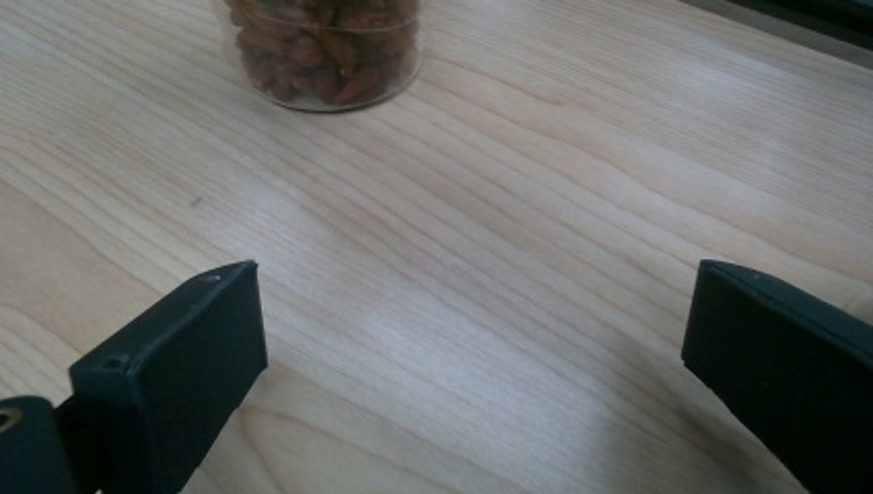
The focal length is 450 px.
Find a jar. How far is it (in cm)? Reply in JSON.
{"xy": [326, 56], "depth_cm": 12.5}
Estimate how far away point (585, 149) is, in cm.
14.0
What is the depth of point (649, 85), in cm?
15.7
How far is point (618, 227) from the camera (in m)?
0.125
